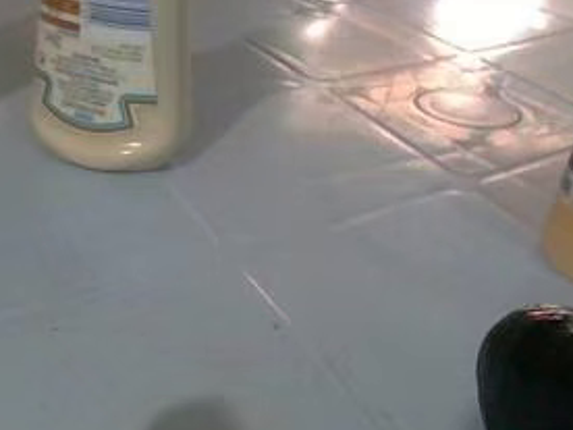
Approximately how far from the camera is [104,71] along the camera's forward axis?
0.287 metres

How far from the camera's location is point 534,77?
1.536 ft

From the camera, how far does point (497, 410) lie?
0.328 feet

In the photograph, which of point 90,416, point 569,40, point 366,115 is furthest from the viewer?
point 569,40

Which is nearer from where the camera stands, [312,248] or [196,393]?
[196,393]

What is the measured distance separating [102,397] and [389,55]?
0.316 m

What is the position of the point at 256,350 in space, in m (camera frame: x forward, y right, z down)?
(0.228, -0.008, 0.037)

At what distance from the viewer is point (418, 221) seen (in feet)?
1.006

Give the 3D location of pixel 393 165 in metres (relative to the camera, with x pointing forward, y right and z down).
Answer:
(0.346, 0.041, -0.019)

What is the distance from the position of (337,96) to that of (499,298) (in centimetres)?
16.7

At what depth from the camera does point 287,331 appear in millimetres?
237

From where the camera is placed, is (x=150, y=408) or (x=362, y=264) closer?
(x=150, y=408)

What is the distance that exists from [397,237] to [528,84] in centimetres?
19.7

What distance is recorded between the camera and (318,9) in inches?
21.28

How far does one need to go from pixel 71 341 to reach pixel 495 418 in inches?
5.71

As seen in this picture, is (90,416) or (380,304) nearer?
(90,416)

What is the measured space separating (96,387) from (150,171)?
124 millimetres

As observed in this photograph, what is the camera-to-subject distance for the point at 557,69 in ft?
1.601

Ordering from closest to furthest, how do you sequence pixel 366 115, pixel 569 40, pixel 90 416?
pixel 90 416 < pixel 366 115 < pixel 569 40

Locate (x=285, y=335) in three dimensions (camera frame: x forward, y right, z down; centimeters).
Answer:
(23.6, 0.0, 3.4)

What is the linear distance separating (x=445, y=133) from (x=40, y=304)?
211 mm

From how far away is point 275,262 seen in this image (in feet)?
0.884

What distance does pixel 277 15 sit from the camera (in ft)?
1.708
